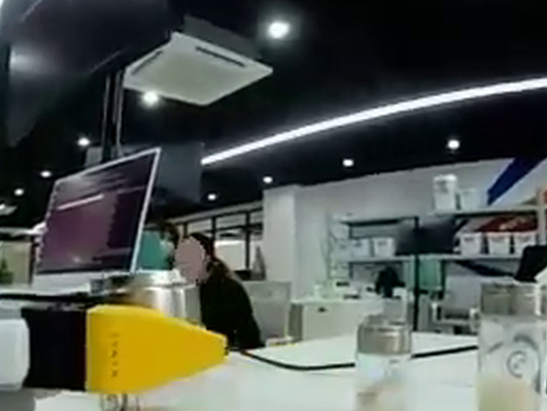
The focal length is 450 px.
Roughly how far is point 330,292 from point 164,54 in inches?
99.02

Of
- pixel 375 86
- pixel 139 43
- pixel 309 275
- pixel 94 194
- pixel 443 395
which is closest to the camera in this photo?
pixel 443 395

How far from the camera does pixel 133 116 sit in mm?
4623

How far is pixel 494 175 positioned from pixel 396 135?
1.30 meters

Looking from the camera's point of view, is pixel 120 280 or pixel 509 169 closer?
pixel 120 280

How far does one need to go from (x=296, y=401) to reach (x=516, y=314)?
10.11 inches

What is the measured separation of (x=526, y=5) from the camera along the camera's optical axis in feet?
8.99

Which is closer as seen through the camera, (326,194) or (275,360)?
(275,360)

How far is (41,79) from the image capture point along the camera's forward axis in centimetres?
86.6

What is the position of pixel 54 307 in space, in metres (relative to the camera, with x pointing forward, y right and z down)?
(0.130, -0.070, 0.030)

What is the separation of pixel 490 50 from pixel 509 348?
12.768 feet

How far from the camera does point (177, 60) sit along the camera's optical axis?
3161 mm

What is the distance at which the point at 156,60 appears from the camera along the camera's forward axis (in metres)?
3.12

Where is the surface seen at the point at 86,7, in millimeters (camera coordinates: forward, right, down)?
(776, -355, -410)

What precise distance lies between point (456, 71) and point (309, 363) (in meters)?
3.92

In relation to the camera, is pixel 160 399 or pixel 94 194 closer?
pixel 160 399

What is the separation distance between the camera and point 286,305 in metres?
2.60

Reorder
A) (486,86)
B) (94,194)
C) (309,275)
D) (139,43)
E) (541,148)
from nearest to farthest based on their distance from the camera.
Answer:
(139,43)
(94,194)
(486,86)
(541,148)
(309,275)

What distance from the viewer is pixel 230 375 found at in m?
0.57

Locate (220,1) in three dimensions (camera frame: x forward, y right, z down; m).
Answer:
(3.025, -0.367, -1.507)

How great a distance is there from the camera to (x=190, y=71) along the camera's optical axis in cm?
332.0

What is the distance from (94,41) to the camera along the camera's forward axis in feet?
2.45

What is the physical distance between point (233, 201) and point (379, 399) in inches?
228.40
